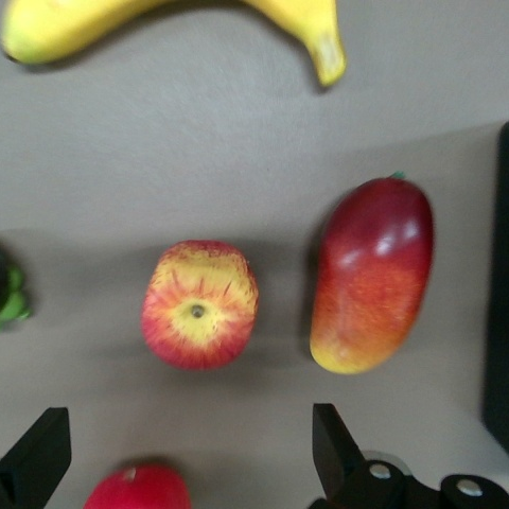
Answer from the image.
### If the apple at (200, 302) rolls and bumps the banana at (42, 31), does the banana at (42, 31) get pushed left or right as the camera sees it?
Left

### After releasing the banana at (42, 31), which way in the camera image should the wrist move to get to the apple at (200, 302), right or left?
Right

